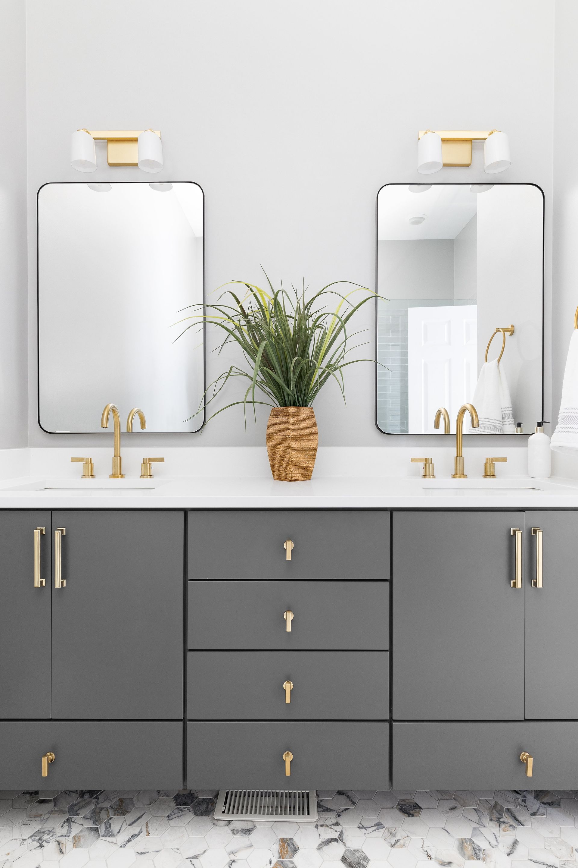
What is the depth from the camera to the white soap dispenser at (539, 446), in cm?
158.2
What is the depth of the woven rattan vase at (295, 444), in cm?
150.6
